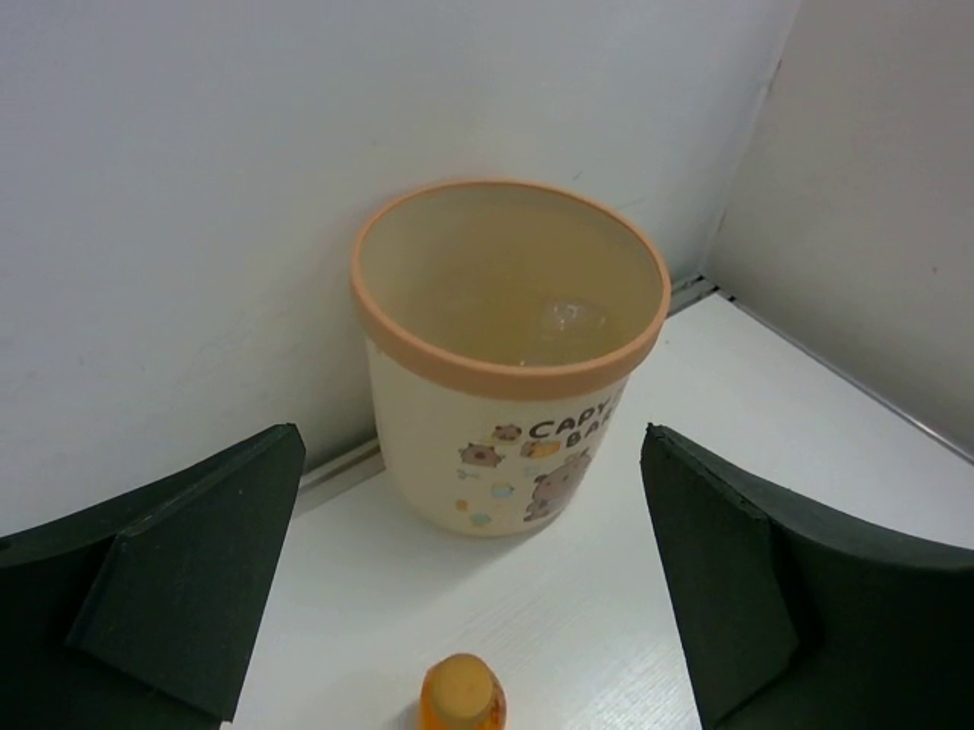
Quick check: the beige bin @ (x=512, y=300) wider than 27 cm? No
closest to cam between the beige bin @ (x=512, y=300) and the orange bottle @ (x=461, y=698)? The orange bottle
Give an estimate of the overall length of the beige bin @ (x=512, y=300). Roughly 30.2 cm
